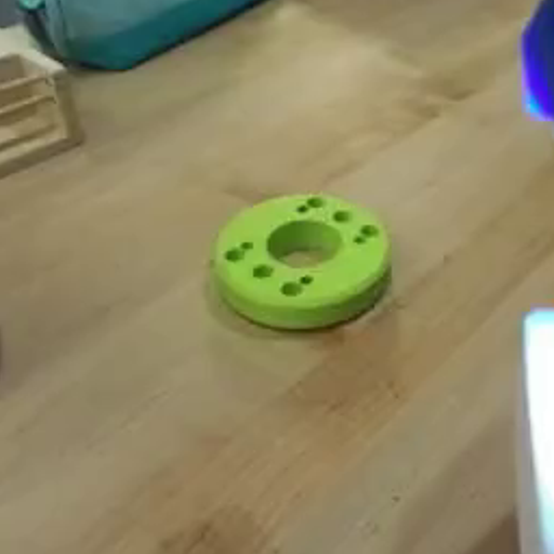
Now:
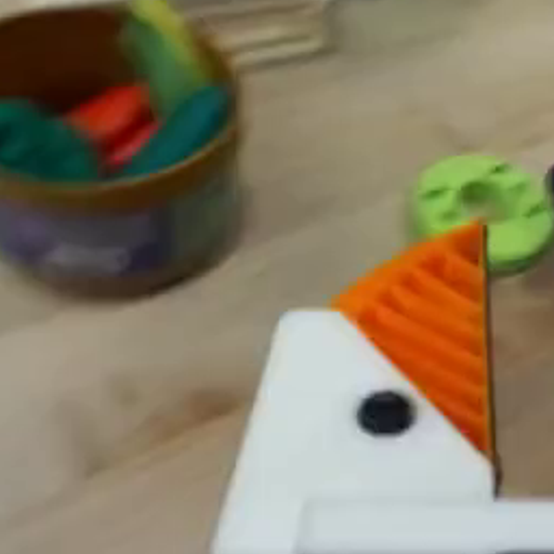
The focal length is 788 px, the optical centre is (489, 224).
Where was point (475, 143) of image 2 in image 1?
[274, 191]
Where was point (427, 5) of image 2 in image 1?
[185, 67]
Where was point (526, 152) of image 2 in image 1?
[337, 183]
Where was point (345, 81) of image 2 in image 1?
[102, 166]
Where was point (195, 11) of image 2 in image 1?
out of view
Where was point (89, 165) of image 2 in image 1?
out of view
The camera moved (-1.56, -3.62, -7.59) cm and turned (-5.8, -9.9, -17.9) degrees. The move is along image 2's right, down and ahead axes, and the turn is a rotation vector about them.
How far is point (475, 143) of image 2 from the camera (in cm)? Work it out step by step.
Match in image 1: (274, 191)
Lens distortion: small
With the camera's turn undone = (274, 191) rotated by (5.8, 9.9, 17.9) degrees = (443, 71)
Shift in y = 71 − 143 = -72 px
Pixels from centre = 71 − 224 = -153 px
Depth = (focal length × move down − pixels from centre × move ahead) ÷ shift = (788 × (-3.62) − (-153) × (-7.59)) ÷ (-72) = (-2852.56 − 1161.27) ÷ (-72) = -4013.83 ÷ (-72) = 55.7 cm
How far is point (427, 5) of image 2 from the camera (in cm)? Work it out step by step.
Match in image 1: (185, 67)
Lens distortion: small
With the camera's turn undone = (185, 67) rotated by (5.8, 9.9, 17.9) degrees = (397, -73)
Shift in y = -73 − 5 = -78 px
Pixels from centre = -73 − 224 = -297 px
Depth = (focal length × move down − pixels from centre × move ahead) ÷ shift = (788 × (-3.62) − (-297) × (-7.59)) ÷ (-78) = (-2852.56 − 2254.23) ÷ (-78) = -5106.79 ÷ (-78) = 65.5 cm
